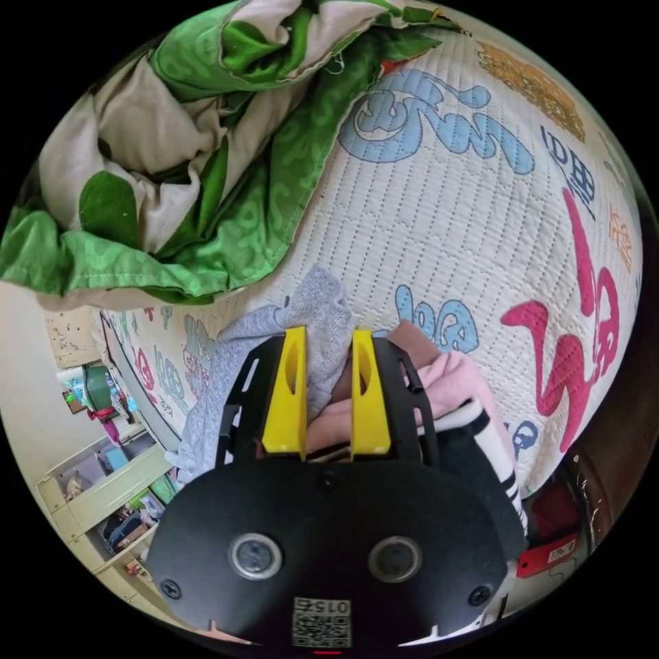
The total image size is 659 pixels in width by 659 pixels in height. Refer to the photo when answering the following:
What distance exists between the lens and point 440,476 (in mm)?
43

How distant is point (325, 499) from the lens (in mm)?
41

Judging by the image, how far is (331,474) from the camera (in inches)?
1.84

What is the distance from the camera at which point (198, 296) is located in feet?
0.489

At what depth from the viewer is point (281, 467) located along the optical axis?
0.048 metres

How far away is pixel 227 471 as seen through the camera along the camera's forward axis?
0.147 feet

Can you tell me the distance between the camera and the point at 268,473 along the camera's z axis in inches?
1.81

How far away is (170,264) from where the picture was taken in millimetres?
134
